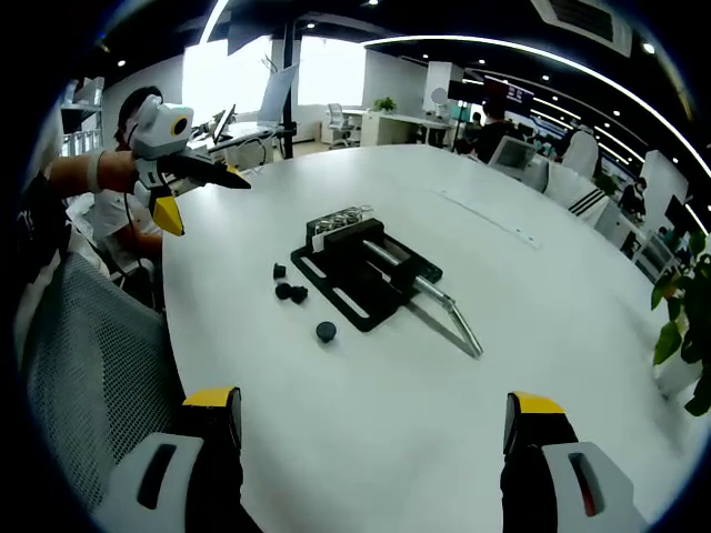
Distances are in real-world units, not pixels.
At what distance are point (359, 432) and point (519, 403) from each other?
122 mm

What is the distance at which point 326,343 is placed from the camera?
8.36 inches

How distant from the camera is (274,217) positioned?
378 mm

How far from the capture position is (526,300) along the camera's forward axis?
26.7 cm

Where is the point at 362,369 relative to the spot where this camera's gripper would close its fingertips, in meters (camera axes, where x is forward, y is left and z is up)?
(0.071, 0.008, -0.015)

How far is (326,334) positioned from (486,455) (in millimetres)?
180

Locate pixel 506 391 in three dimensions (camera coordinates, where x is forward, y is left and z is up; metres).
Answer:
(0.179, -0.132, -0.105)

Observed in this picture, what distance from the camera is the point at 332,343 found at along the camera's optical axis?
8.41 inches

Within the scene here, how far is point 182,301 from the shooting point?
8.98 inches

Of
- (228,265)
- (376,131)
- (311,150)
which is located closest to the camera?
(228,265)

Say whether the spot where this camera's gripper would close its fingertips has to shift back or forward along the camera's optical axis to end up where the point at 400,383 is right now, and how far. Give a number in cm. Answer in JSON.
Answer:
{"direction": "forward", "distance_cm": 6.3}

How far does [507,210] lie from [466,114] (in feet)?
11.50

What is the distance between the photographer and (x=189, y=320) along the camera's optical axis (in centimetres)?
21.1

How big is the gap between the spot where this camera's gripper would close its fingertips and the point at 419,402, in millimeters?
75

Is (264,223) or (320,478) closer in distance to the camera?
(320,478)

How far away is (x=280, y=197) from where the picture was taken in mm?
440

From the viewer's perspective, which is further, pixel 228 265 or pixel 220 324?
pixel 228 265

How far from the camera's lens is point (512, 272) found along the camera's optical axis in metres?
0.31

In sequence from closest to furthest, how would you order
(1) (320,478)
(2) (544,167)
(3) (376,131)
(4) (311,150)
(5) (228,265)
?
(1) (320,478), (5) (228,265), (2) (544,167), (3) (376,131), (4) (311,150)

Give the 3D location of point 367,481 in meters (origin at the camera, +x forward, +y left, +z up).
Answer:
(0.126, 0.000, -0.145)

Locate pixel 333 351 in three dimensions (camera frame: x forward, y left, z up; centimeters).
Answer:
(20.7, 3.0, -6.4)

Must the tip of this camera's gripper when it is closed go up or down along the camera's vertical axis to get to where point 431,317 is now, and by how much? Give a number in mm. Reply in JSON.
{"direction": "up", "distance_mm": 24}

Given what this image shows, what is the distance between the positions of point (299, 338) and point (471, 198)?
500 millimetres

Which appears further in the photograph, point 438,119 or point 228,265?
point 438,119

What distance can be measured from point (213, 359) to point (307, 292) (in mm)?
123

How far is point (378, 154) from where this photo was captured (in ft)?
2.45

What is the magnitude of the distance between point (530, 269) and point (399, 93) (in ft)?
17.55
